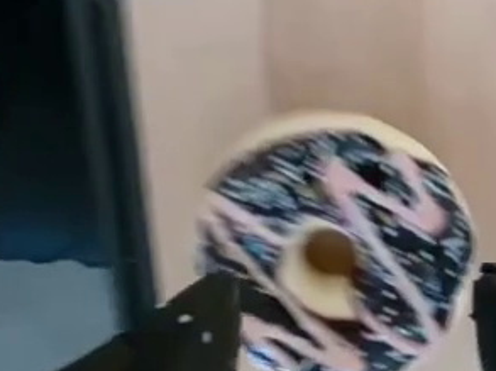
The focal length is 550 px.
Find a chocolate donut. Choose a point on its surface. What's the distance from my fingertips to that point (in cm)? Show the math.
Where the fingertips would meet: pixel (357, 283), depth: about 10.9 cm
Chocolate donut: pixel (329, 173), depth: about 14.6 cm
Ahead = object depth - fingertip depth = 14.6 - 10.9 = 3.7 cm
Right of the fingertips: about -0.4 cm
Down from the fingertips: about -2.3 cm
Distance = sqrt(ahead^2 + right^2 + down^2) = sqrt(3.7^2 + (-0.4)^2 + (-2.3)^2) = 4.4 cm
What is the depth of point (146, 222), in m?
0.19
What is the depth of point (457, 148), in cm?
16.4
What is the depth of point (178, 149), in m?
0.18
